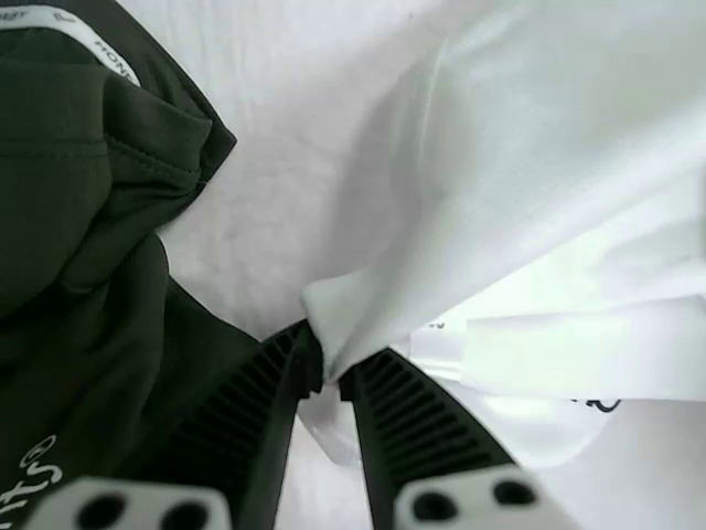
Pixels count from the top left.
distance camera to the dark green-black fabric shirt at (88, 222): 14 centimeters.
the crumpled white cotton shirt at (553, 166) distance from viewpoint: 13 centimeters.
depth of the spot at pixel (393, 41): 16 centimeters.
the spot at pixel (378, 191)/the spot at pixel (130, 56) closer to camera: The spot at pixel (130, 56).
depth of the spot at pixel (471, 253): 13 centimeters.
range the dark green-black fabric shirt at (88, 222) to the crumpled white cotton shirt at (553, 166): 13 centimeters.
estimated depth of the spot at pixel (316, 97): 16 centimeters.
the spot at pixel (471, 253) to the spot at pixel (704, 220) dist: 8 centimeters.
